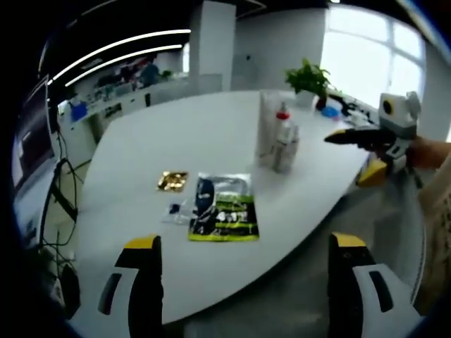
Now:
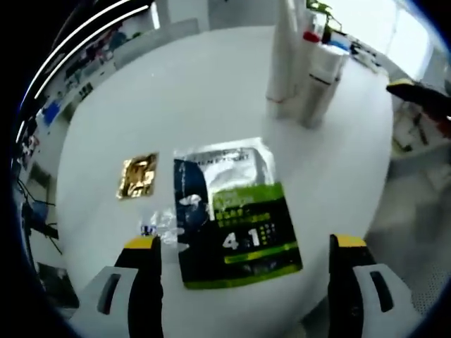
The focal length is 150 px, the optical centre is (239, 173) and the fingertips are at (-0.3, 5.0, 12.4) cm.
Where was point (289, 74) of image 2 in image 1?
[267, 139]
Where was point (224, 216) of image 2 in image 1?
[220, 204]
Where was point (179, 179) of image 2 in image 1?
[199, 186]
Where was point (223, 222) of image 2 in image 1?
[219, 207]
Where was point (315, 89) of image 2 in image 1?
[278, 148]
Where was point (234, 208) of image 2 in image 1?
[226, 202]
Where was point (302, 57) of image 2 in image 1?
[274, 129]
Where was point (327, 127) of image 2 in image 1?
[292, 173]
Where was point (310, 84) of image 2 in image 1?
[276, 145]
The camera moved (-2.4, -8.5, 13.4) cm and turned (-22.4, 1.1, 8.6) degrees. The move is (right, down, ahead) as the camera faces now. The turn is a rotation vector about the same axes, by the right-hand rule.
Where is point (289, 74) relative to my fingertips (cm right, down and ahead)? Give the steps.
Same point in image 1: (267, 139)
Lens distortion: too large to triangulate
Depth ≈ 14.0 cm
Right of the camera ≈ 5.9 cm
Down from the camera ≈ -11.6 cm
Offset = (right, down, depth) - fingertips = (5.9, -11.6, 14.0) - (-0.3, 5.0, 12.4) = (6.2, -16.6, 1.6) cm
Would the fingertips close on that exact spot? no
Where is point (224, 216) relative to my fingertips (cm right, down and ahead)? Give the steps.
Same point in image 1: (220, 204)
Lens distortion: small
Corrected for the turn = (220, 204) rotated by (22.4, -1.1, -8.6) degrees = (218, 148)
Disparity in y = 148 - 216 = -68 px
Pixels from centre = 148 - 173 = -25 px
Depth = (focal length × move down - pixels from centre × move ahead) / disparity = (150 × (-8.5) - (-25) × 13.4) / (-68) = (-1275 - (-335)) / (-68) = -940 / (-68) = 13.8 cm
Right of the camera = (x - centre x) × depth / focal length = (224 - 239) × 13.8 / 150 = -1.4 cm
Down from the camera = (y - centre y) × depth / focal length = (216 - 173) × 13.8 / 150 = 4.0 cm
Offset = (right, down, depth) - fingertips = (-1.4, 4.0, 13.8) - (-0.3, 5.0, 12.4) = (-1.1, -1.0, 1.4) cm
Would the fingertips close on that exact spot? maybe
